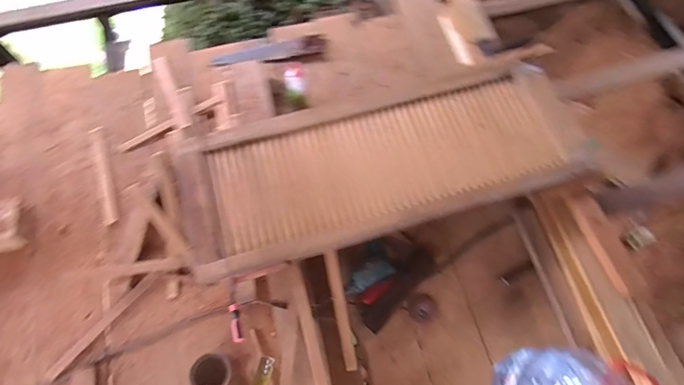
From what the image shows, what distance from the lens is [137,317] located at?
1.231m

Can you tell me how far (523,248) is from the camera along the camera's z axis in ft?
4.516

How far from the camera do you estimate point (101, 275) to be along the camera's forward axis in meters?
1.250

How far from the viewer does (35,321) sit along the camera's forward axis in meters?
1.214

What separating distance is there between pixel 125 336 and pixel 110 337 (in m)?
0.041

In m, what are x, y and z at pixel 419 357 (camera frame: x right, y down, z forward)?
(0.241, 0.515, 1.242)

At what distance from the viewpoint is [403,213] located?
1.199 metres

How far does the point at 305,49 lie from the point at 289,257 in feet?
3.046

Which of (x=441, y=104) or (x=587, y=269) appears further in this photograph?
(x=441, y=104)

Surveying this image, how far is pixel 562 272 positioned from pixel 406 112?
2.415ft

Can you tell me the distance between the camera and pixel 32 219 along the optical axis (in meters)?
1.310

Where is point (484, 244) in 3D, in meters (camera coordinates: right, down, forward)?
(0.490, 0.178, 1.369)

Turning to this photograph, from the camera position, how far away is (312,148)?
135.1 cm

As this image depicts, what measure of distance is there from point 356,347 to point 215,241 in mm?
529

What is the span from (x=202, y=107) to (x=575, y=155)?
1.385 m

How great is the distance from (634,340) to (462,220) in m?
0.592

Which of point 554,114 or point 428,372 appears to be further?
point 554,114

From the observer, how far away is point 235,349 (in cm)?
123.6

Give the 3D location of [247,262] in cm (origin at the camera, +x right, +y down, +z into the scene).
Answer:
(-27.1, 20.1, 114.8)

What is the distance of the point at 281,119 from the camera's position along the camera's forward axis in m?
1.375
